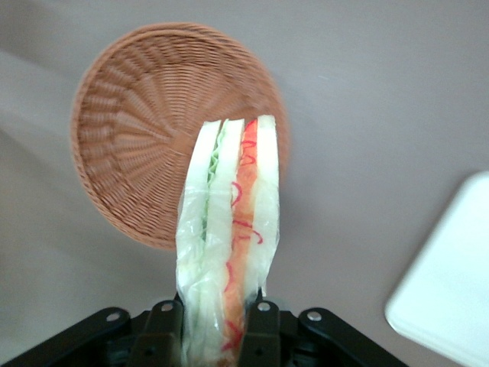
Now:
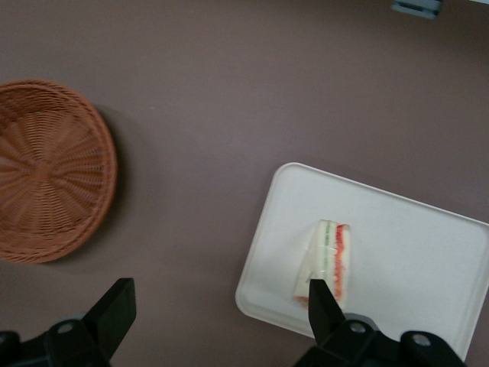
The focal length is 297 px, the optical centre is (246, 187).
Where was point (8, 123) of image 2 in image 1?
[141, 75]
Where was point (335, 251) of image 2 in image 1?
out of view
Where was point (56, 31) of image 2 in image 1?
out of view
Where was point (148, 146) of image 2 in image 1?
[313, 126]
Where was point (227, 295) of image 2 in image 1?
[375, 306]
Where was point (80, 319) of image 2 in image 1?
on the gripper
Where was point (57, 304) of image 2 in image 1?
hidden
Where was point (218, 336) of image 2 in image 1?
hidden
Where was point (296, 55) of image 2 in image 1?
out of view
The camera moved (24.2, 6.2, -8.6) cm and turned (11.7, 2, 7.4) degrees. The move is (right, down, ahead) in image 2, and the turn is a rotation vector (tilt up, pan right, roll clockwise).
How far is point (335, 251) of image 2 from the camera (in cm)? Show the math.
Match in image 1: out of view, so can't triangulate
Depth ~ 48.3 cm
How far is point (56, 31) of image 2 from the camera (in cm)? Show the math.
Match in image 1: out of view, so can't triangulate
Depth ~ 52.8 cm
